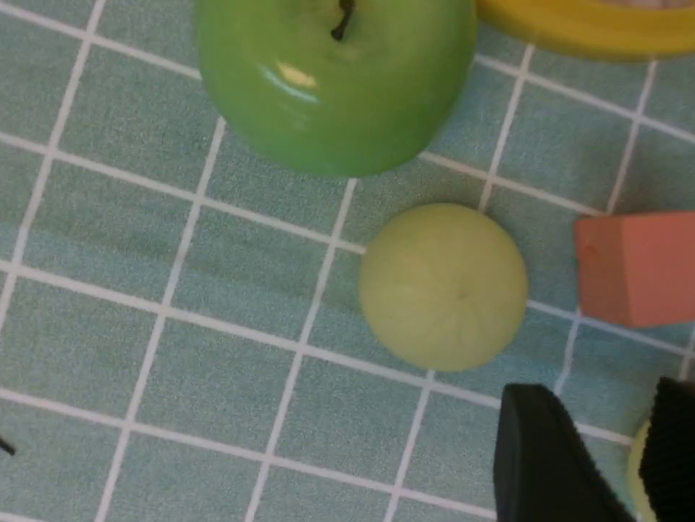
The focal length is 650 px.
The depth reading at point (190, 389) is 22.2cm.
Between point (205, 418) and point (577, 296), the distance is 14.2cm.
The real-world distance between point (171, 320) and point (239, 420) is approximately 4.1cm.
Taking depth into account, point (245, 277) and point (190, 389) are 4.2cm apart.
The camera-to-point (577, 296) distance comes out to 24.5cm.
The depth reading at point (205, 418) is 22.3cm.
